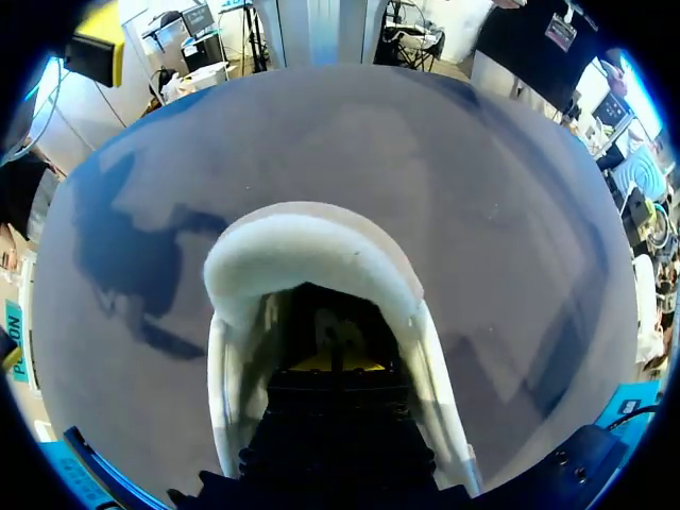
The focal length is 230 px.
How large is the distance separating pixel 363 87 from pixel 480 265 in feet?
0.84

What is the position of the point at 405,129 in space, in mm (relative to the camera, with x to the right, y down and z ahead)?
(72, -141, 205)

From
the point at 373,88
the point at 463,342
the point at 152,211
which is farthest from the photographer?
the point at 373,88

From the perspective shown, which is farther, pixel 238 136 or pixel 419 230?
pixel 238 136

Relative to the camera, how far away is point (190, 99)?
236 mm

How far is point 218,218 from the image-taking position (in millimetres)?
170

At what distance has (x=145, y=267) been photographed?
0.511ft

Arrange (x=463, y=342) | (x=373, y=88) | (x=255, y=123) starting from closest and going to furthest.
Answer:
1. (x=463, y=342)
2. (x=255, y=123)
3. (x=373, y=88)

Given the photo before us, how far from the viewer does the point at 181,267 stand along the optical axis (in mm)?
157

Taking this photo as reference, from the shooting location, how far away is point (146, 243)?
0.533ft

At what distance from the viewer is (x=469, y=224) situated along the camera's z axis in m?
0.17

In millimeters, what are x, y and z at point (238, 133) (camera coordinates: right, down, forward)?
(-110, -140, 201)

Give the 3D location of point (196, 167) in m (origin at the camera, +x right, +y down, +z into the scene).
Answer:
(-0.150, -0.098, 0.188)

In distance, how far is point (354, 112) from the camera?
8.31 inches

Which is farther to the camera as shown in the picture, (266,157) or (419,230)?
(266,157)

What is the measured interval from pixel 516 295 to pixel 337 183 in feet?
0.62

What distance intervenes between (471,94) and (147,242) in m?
0.50

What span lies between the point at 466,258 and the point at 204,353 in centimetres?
22.0

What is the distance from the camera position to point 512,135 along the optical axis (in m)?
0.22

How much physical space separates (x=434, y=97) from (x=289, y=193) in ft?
0.83

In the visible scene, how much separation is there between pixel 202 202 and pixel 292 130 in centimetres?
11.5

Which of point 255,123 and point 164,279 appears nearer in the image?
point 164,279

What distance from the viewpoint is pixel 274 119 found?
207 mm
